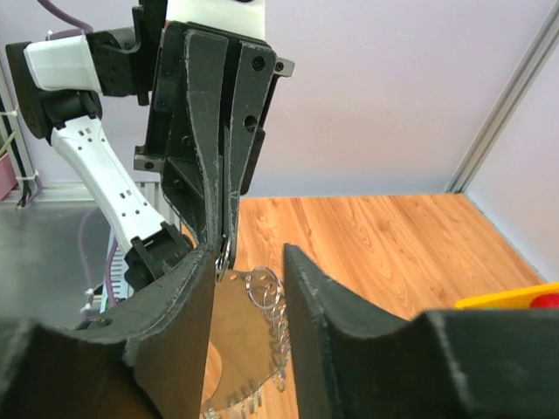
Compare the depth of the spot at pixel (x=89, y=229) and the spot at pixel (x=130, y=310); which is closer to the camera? The spot at pixel (x=130, y=310)
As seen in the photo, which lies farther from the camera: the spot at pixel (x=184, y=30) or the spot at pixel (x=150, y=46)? The spot at pixel (x=150, y=46)
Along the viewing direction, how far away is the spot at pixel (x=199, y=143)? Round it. 19 cm
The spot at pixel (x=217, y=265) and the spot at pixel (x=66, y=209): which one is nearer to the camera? The spot at pixel (x=217, y=265)
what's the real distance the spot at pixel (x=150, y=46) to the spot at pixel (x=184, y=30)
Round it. 12 cm
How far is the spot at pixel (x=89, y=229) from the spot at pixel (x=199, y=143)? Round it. 58 cm
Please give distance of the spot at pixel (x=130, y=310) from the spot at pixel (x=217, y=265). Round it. 10 cm
